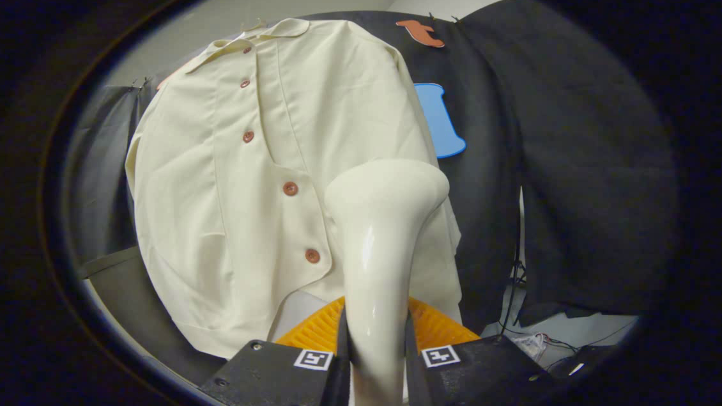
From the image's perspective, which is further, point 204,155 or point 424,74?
point 424,74

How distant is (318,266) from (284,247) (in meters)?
0.040

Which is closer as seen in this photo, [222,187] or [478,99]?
[222,187]

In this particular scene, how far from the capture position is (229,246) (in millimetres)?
178

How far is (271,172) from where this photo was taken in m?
0.190

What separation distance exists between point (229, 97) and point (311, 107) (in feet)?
0.384

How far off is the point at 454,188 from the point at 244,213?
1.960 ft

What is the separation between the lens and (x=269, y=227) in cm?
18.3

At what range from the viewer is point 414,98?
0.787 ft

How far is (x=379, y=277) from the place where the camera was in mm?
104

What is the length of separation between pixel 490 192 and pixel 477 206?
82mm

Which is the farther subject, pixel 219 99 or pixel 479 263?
pixel 479 263

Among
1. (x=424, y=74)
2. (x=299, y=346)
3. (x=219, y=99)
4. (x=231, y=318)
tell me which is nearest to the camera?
(x=299, y=346)

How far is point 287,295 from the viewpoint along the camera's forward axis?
0.184 meters

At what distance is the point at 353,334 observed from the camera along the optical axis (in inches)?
3.62

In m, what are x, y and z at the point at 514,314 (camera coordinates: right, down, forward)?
(0.980, 0.828, 0.886)

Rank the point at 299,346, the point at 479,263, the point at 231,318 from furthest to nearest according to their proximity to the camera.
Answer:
the point at 479,263 → the point at 231,318 → the point at 299,346

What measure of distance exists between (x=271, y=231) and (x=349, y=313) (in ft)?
0.393

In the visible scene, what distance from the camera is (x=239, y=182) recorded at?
0.184 meters

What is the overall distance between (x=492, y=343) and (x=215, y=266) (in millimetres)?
243

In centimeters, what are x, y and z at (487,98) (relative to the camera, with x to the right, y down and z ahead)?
(49.2, -49.2, 62.3)

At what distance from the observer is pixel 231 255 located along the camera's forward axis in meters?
0.177

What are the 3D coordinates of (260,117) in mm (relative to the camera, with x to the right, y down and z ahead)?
(-113, -109, 196)
